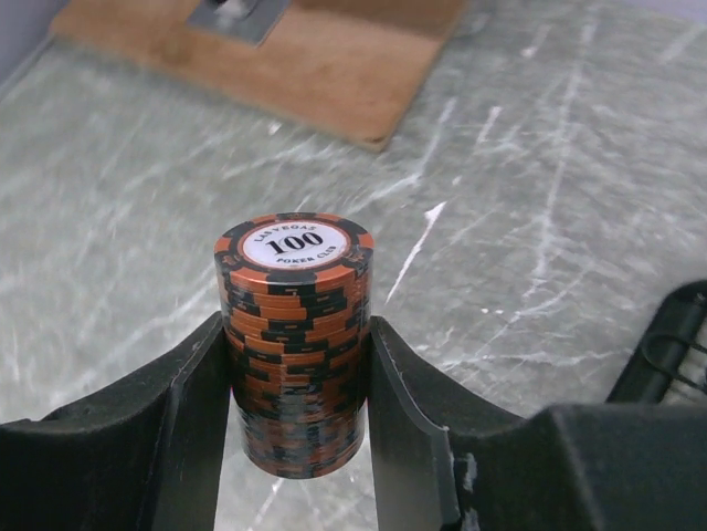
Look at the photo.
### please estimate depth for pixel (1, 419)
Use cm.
About 37.7 cm.

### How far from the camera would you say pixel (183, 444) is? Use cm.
About 9.0 cm.

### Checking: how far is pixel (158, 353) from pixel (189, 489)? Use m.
About 0.321 m.

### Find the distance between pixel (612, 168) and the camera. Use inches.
About 16.1 in.

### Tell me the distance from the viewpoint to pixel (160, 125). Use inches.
About 18.9 in.

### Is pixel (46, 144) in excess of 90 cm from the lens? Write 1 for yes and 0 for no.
0

